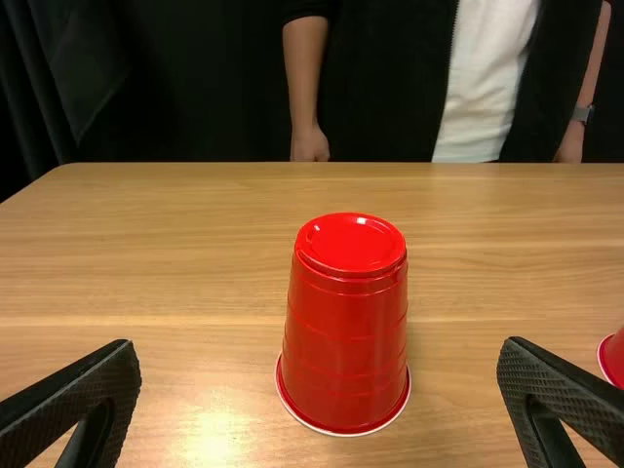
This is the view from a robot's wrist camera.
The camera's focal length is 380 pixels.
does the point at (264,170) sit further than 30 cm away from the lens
yes
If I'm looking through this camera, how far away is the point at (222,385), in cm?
approximately 26.3 cm
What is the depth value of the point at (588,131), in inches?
approximately 24.8 in
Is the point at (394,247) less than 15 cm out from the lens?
no
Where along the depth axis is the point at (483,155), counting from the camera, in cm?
approximately 63.6 cm
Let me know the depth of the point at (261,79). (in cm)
approximately 59.2 cm
